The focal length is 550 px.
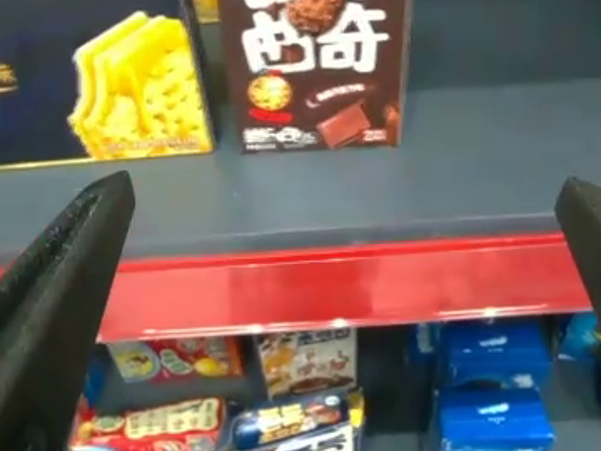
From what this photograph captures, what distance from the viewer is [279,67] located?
272 mm

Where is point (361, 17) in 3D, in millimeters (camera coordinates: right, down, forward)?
(28, -97, 257)

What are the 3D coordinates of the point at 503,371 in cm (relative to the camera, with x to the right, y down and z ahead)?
(19.1, 13.8, 52.1)

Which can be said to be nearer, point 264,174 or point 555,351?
point 264,174

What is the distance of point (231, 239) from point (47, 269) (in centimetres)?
16.9

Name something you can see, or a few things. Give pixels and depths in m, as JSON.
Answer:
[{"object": "brown cookie box", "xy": [311, 25], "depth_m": 0.259}]

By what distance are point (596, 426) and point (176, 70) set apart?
0.589m

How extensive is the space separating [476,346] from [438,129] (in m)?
0.290

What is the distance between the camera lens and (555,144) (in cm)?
30.5

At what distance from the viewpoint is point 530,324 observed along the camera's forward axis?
21.55 inches

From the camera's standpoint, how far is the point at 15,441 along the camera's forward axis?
0.073 metres

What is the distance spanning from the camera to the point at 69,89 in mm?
278

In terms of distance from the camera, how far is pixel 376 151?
0.306 meters

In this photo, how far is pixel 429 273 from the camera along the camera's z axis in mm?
258

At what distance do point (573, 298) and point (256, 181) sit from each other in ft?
0.548

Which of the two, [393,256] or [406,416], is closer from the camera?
[393,256]

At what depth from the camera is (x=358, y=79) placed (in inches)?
10.95

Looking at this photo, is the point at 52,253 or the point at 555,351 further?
the point at 555,351
